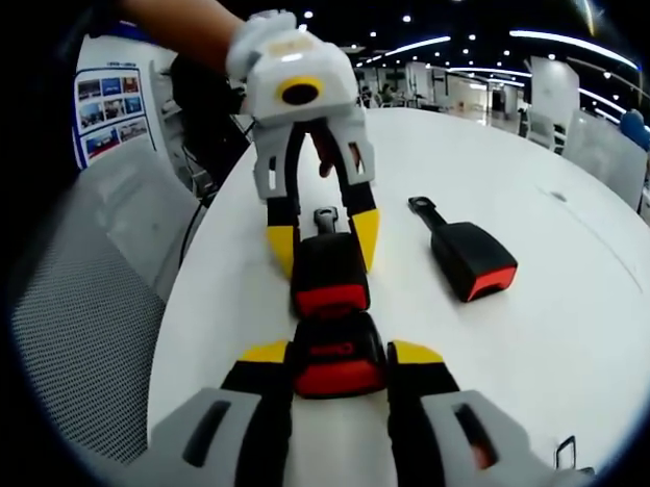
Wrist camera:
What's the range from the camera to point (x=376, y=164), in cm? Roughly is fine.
Estimated at 37 cm.
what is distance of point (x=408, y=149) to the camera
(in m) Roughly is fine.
About 0.43 m from the camera.
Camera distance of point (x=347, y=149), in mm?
158 mm.
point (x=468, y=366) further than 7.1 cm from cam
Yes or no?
Yes
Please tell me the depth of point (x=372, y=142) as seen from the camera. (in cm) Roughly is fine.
It's about 51 cm away.
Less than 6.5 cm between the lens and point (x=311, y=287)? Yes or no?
No
